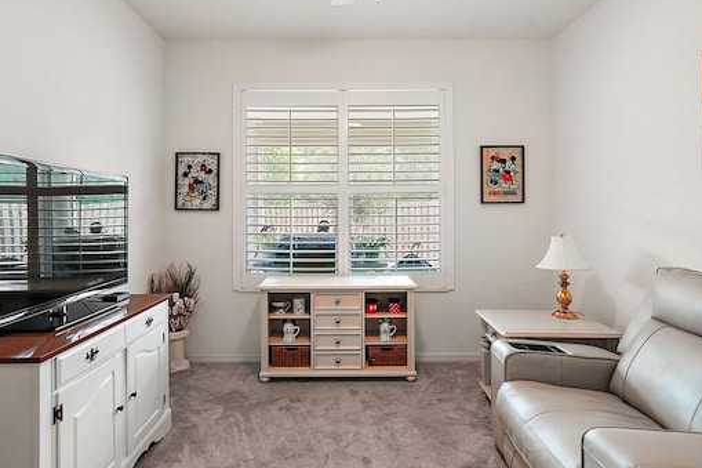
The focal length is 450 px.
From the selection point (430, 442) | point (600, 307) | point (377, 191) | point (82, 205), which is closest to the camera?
point (82, 205)

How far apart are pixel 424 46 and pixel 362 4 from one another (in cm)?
87

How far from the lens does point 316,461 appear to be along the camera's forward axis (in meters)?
2.37

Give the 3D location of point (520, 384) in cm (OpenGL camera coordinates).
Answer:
(81, -72, -220)

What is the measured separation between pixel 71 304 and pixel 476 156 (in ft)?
10.3

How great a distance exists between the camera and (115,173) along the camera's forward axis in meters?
3.00

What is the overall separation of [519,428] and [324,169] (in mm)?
2528

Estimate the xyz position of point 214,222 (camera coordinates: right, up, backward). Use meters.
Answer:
(-1.18, 0.10, -3.81)

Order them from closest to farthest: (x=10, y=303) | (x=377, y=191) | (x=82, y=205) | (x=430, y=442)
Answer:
(x=10, y=303) < (x=82, y=205) < (x=430, y=442) < (x=377, y=191)

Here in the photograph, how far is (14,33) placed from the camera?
2.03 m

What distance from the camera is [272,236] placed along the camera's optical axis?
3.83m

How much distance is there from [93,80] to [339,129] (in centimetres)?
187

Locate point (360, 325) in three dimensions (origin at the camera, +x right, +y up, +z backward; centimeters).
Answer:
(7, -68, -340)

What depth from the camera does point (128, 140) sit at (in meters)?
3.17

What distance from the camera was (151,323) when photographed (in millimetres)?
2440

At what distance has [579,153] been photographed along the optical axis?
137 inches

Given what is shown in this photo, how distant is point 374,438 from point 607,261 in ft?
6.59

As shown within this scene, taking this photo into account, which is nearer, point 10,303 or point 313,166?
point 10,303

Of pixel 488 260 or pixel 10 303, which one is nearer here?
pixel 10 303

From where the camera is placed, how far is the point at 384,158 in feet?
12.6

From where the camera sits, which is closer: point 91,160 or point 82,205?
point 82,205

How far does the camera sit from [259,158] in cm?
381

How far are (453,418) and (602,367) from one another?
3.20 ft
